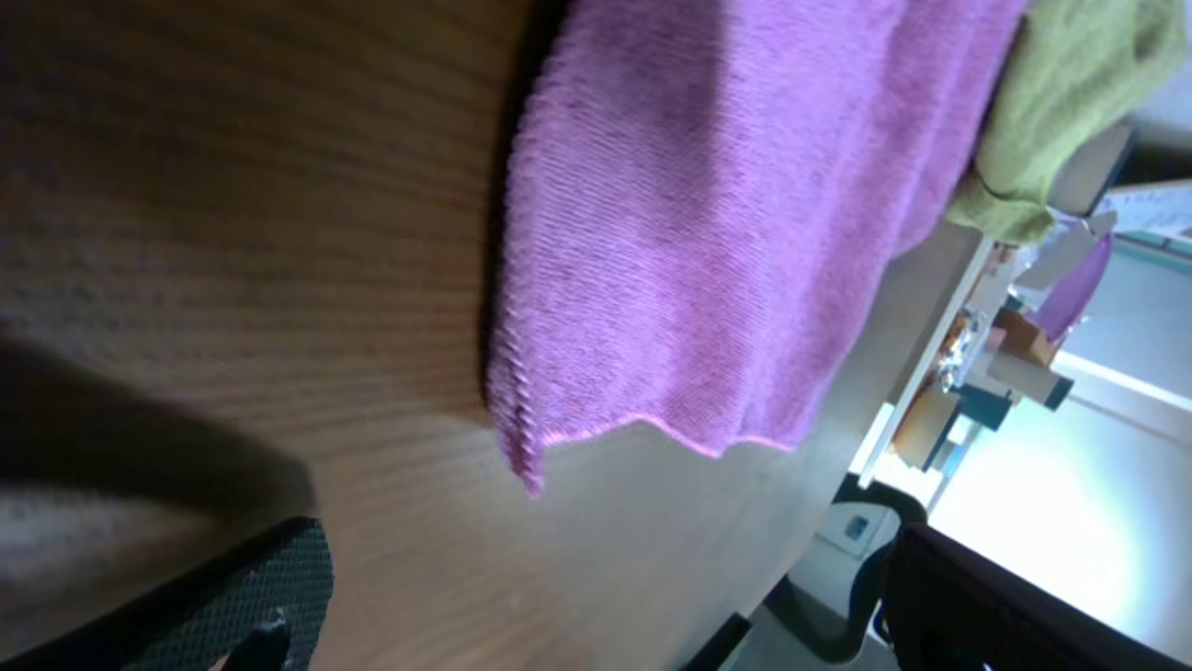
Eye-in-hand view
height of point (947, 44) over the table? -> 1.8 cm
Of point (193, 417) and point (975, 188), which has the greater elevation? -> point (975, 188)
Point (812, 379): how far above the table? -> 2.0 cm
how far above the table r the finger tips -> 4.2 cm
